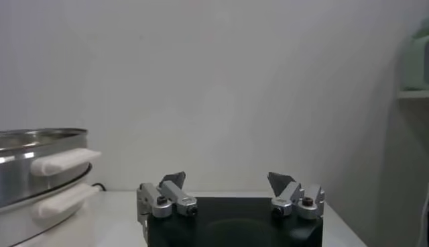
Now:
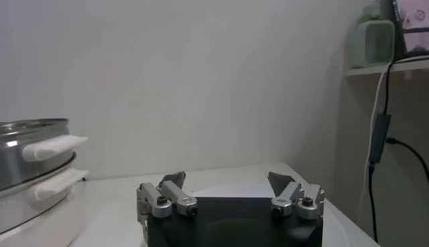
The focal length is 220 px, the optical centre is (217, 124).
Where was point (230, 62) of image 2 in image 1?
[261, 78]
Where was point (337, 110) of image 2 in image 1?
[384, 137]
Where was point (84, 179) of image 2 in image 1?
[103, 189]
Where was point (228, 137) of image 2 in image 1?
[254, 159]
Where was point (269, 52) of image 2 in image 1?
[305, 68]
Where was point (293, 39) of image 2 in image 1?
[333, 56]
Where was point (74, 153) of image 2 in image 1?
[89, 165]
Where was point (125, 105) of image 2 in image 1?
[150, 118]
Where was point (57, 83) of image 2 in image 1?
[89, 93]
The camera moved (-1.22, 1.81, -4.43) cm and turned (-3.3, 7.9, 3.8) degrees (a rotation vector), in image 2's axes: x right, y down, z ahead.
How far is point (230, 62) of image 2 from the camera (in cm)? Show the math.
Match in image 1: (261, 78)
Lens distortion: small
Without the rotation = (261, 78) rotated by (3.3, -7.9, -3.8) degrees = (227, 64)
Parallax in x = 227 − 230 = -3 px, too small to triangulate
Depth by eye ≈ 67.0 cm
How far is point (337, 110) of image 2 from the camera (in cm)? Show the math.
Match in image 1: (384, 137)
Lens distortion: small
Without the rotation = (384, 137) rotated by (3.3, -7.9, -3.8) degrees = (340, 115)
Parallax in y = 115 − 110 = 5 px, too small to triangulate
Depth by eye ≈ 72.2 cm
